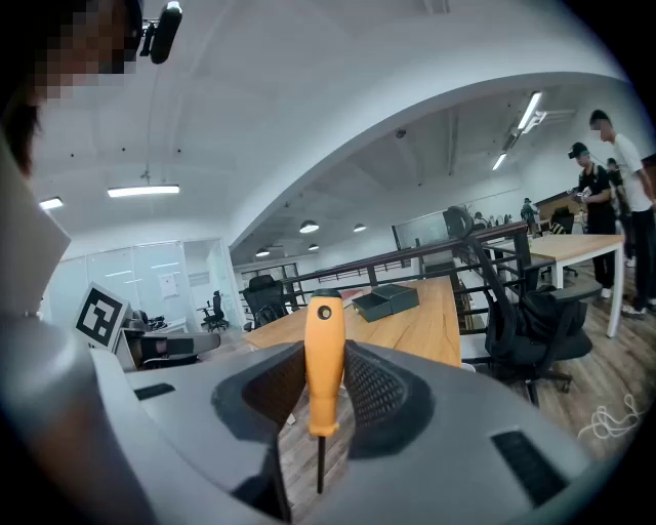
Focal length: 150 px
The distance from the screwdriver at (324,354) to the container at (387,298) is 2.0 feet.
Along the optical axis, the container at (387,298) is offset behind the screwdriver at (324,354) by 1.8 feet.
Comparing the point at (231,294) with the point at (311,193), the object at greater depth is the point at (311,193).
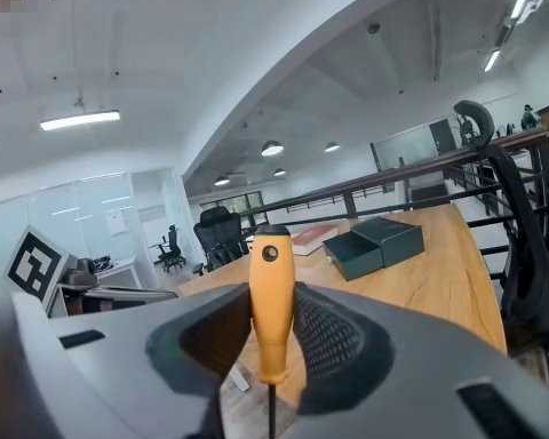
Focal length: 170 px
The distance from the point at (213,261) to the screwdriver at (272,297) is 5.0 feet.
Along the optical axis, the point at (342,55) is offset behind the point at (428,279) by 6.9 feet.
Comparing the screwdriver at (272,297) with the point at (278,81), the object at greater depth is the point at (278,81).
